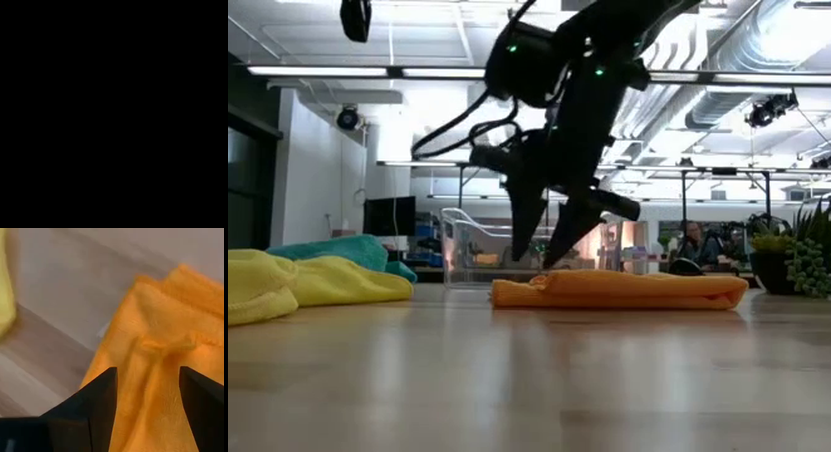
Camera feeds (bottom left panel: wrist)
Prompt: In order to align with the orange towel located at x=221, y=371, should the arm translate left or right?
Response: right

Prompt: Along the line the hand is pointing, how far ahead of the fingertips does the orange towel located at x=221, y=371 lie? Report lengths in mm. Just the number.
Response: 17

